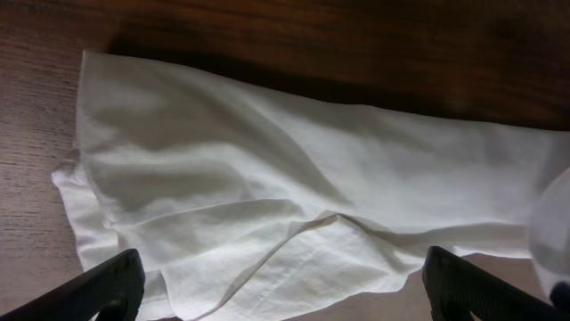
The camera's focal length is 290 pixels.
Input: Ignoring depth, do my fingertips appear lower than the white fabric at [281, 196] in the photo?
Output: yes
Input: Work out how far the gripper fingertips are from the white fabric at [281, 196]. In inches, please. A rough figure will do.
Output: 3 inches
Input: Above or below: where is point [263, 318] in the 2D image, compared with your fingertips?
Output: below
